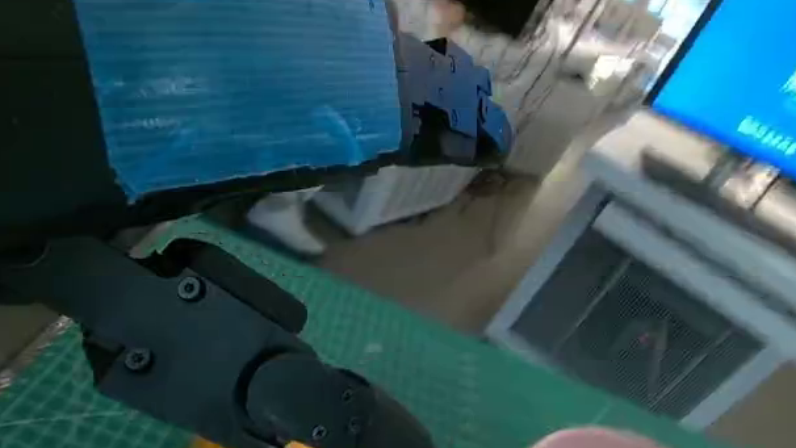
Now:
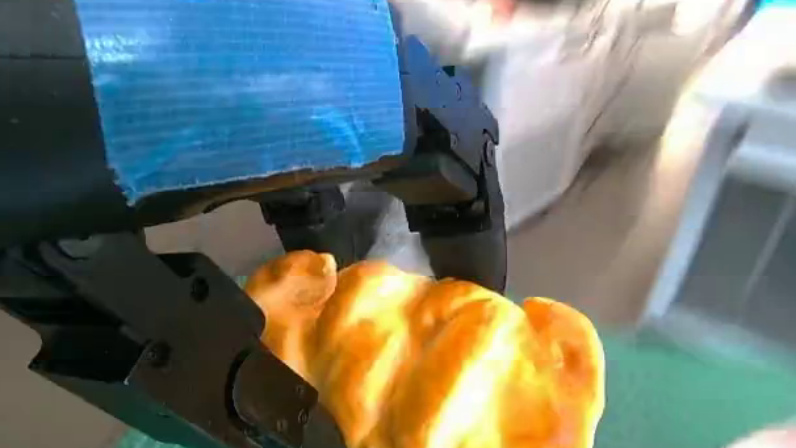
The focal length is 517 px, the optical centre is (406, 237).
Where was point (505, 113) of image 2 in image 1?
hidden
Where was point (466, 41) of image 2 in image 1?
hidden
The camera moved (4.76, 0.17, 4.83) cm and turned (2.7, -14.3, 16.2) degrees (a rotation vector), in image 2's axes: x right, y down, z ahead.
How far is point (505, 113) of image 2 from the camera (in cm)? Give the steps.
In image 1: hidden, so can't triangulate
Depth ≈ 103.3 cm
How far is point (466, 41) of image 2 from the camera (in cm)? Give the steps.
In image 1: hidden, so can't triangulate
Depth ≈ 87.3 cm
